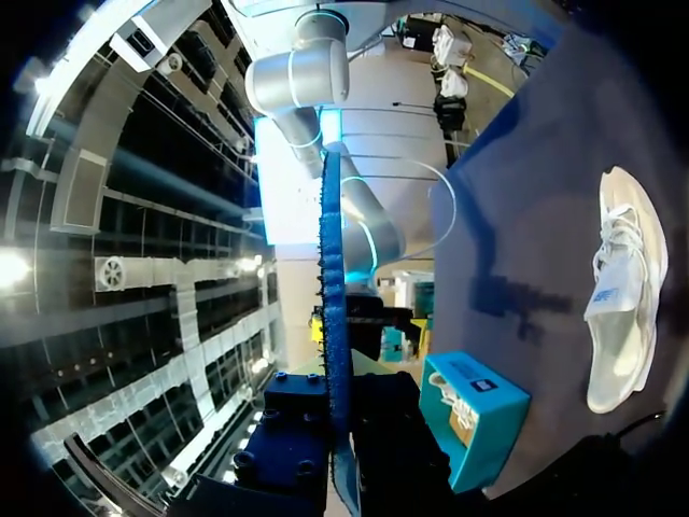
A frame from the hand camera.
Find the depth of the spot at (159, 311). [metres]
=> I'd estimate 3.31 m.
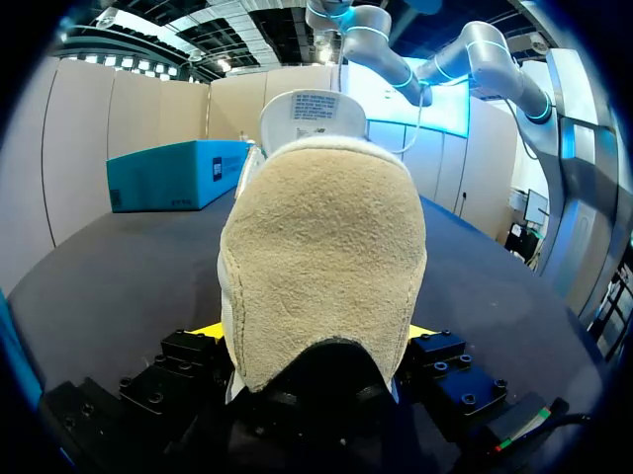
Find the depth of the spot at (369, 102). [metres]
=> I'd estimate 1.41 m.
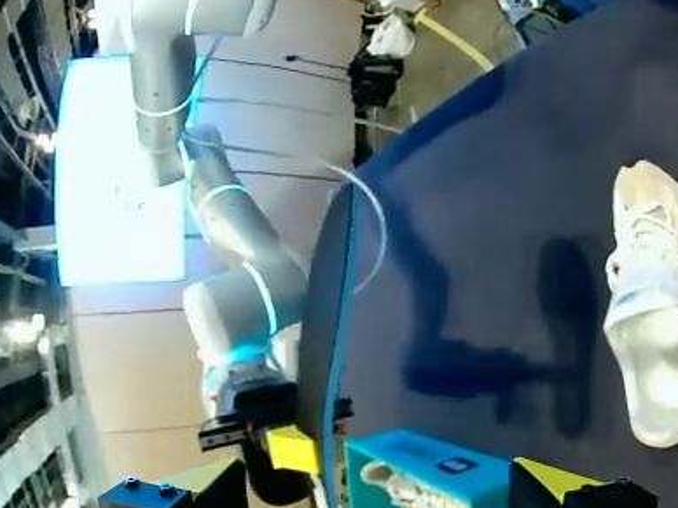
Find the depth of the spot at (158, 416). [metres]
=> I'd estimate 1.99 m.
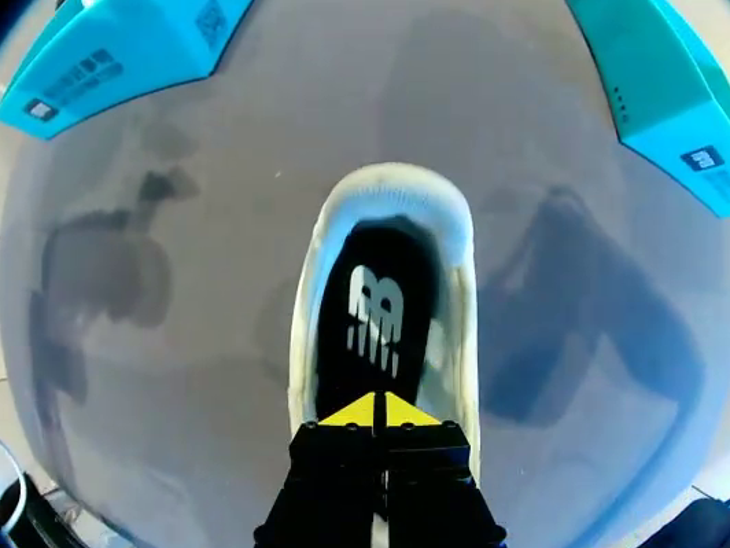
Find the depth of the spot at (286, 267). [metres]
=> I'd estimate 0.19 m.
